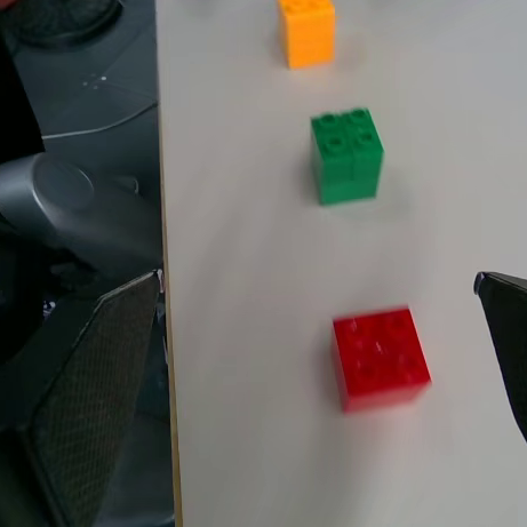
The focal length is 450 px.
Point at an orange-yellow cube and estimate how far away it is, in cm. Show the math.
Position in the image: (306, 8)
Edge pixels: (281, 25), (334, 21)
Size in the image = √((334 - 281)² + (25 - 21)²) = 53 px
Physical size ≈ 3.4 cm
Distance from the camera = focal length × physical size / size in the image = 450 × 3.4 / 53 = 28.9 cm
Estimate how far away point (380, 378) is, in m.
0.163
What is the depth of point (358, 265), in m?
0.226
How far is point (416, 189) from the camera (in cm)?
24.8
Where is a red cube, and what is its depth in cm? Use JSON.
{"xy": [381, 367], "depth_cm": 16.5}
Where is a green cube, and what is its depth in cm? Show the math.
Position in the image: (348, 145)
Edge pixels: (341, 113), (354, 199)
Size in the image = √((354 - 341)² + (199 - 113)²) = 87 px
Physical size ≈ 4.4 cm
Distance from the camera = focal length × physical size / size in the image = 450 × 4.4 / 87 = 22.8 cm
